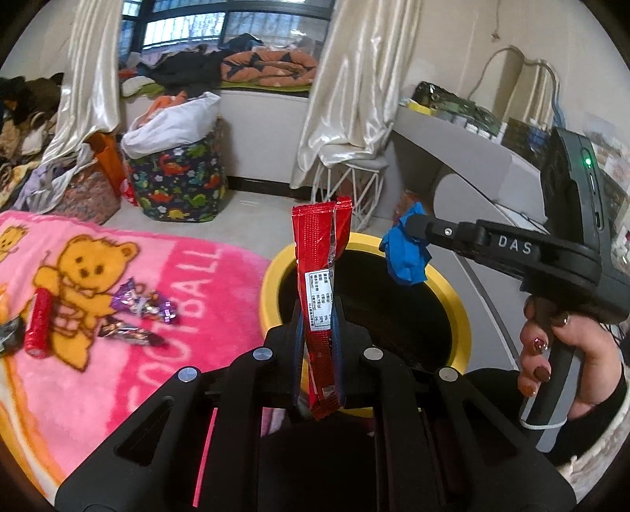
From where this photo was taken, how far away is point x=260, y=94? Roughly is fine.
1.09 m
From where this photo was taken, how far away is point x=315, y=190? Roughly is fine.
1.28 m
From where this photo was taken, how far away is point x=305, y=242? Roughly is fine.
0.11 m
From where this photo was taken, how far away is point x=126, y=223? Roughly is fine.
1.01 m
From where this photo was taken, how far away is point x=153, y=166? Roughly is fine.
0.85 m
